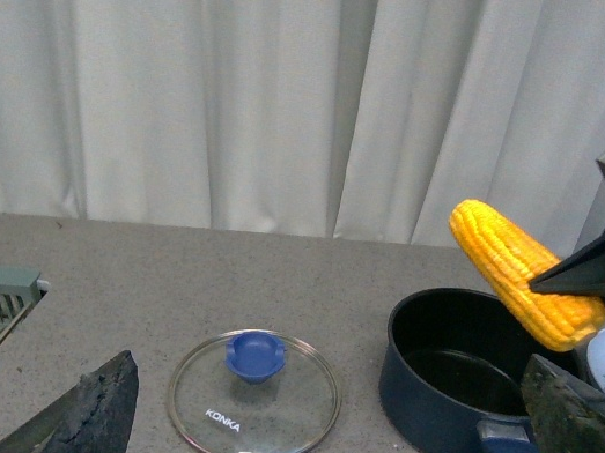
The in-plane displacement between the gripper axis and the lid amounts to 39 millimetres left and 259 millimetres down.
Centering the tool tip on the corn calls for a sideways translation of 143 millimetres right.
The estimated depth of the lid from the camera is 459 millimetres.
